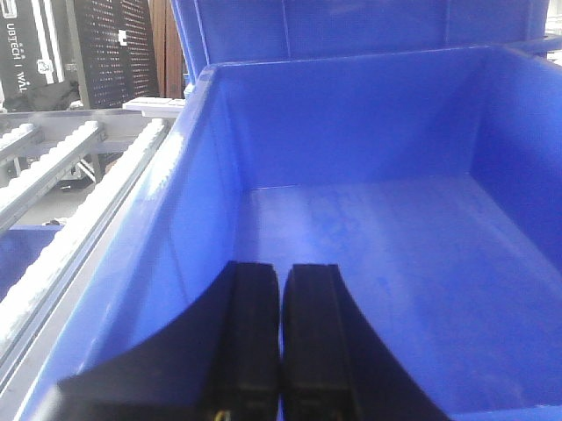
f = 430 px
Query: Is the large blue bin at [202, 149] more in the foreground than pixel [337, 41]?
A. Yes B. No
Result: A
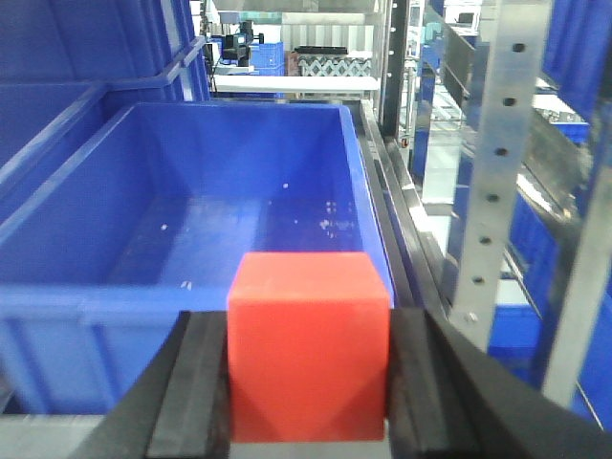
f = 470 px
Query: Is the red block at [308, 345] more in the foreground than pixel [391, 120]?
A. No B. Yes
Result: B
